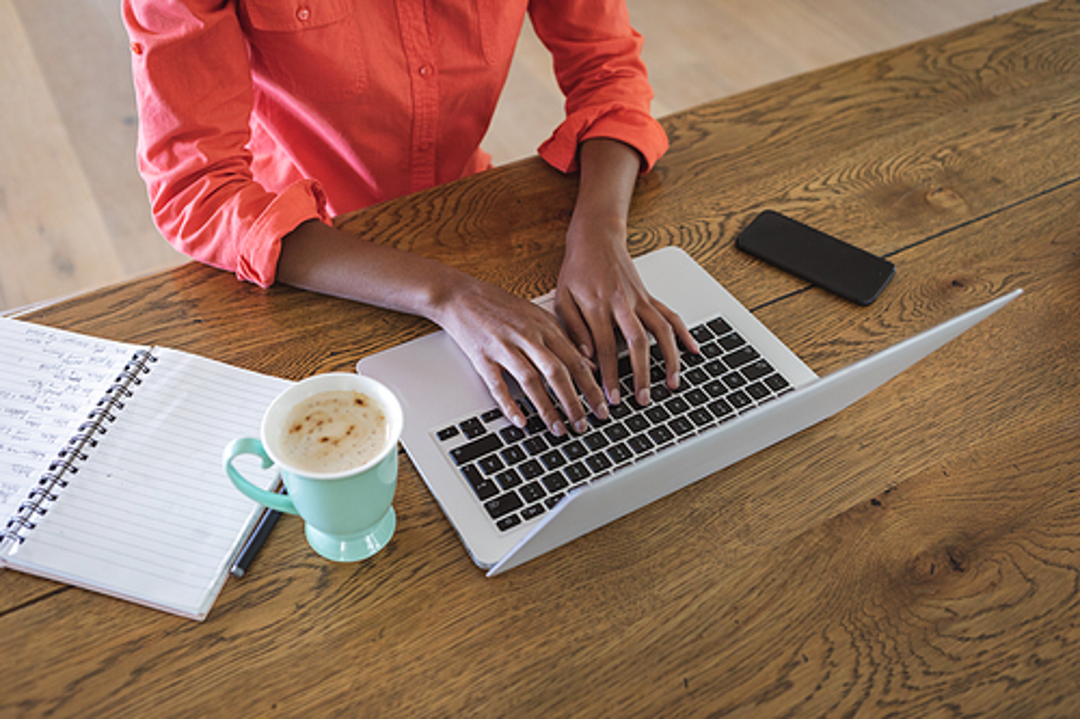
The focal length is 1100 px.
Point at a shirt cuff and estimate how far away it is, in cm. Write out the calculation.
Position in the image: (605, 128)
Edges: (541, 145), (662, 130)
Apparent size = sqrt((662 - 541)^2 + (145 - 130)^2) = 122 px
True size ≈ 10.6 cm
Depth = focal length * true size / apparent size = 1100 * 10.6 / 122 = 95.6 cm
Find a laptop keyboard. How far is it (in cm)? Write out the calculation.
Position in the image: (616, 439)
Edges: (469, 482), (767, 365)
Apparent size = sqrt((767 - 469)^2 + (482 - 365)^2) = 320 px
True size ≈ 21.3 cm
Depth = focal length * true size / apparent size = 1100 * 21.3 / 320 = 73.2 cm
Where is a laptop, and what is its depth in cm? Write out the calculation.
Position in the image: (636, 443)
Edges: (422, 469), (1018, 294)
Apparent size = sqrt((1018 - 422)^2 + (469 - 294)^2) = 621 px
True size ≈ 41.0 cm
Depth = focal length * true size / apparent size = 1100 * 41.0 / 621 = 72.6 cm
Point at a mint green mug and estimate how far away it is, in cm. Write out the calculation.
Position in the image: (329, 493)
Edges: (288, 389), (370, 555)
Apparent size = sqrt((370 - 288)^2 + (555 - 389)^2) = 185 px
True size ≈ 10.8 cm
Depth = focal length * true size / apparent size = 1100 * 10.8 / 185 = 64.2 cm
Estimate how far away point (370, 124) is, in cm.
98.3
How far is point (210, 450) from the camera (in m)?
0.716
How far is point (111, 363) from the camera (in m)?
0.762
